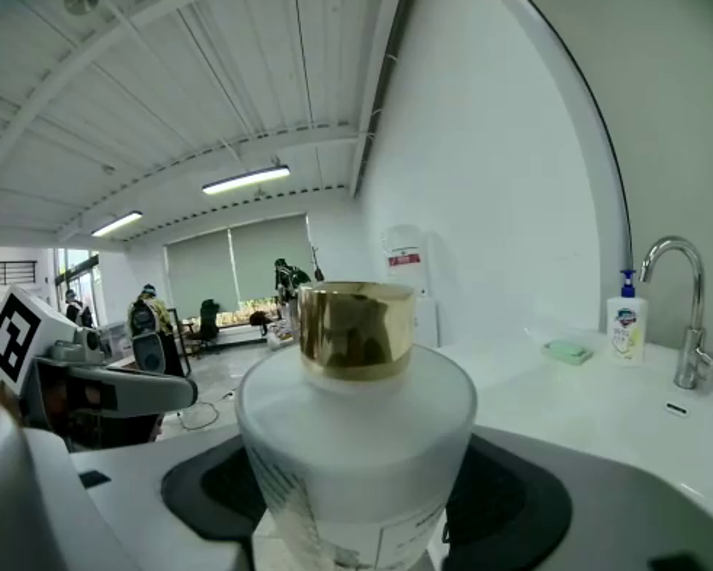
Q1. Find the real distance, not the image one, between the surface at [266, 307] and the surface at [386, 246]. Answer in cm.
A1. 376.8 cm

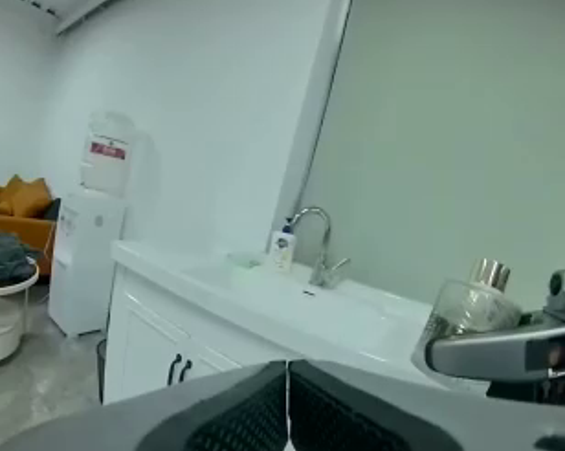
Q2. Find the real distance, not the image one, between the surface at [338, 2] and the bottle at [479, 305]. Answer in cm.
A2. 151.1 cm

